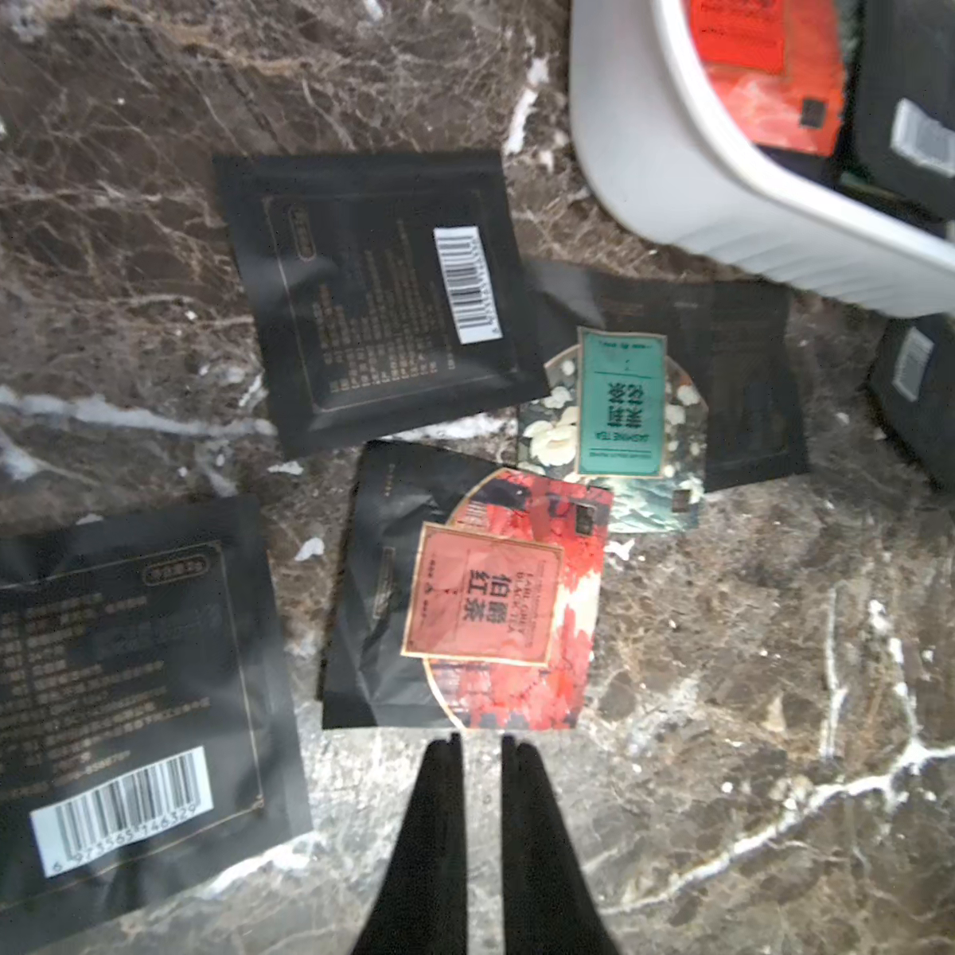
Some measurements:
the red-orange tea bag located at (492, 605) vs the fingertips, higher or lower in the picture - Higher
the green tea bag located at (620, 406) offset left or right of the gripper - 1.7 inches to the right
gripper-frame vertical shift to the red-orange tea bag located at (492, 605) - 1.0 inches down
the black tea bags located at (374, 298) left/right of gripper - Left
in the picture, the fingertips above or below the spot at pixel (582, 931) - Above
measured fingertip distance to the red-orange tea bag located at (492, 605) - 3.0 inches
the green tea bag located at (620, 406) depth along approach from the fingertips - 4.7 inches
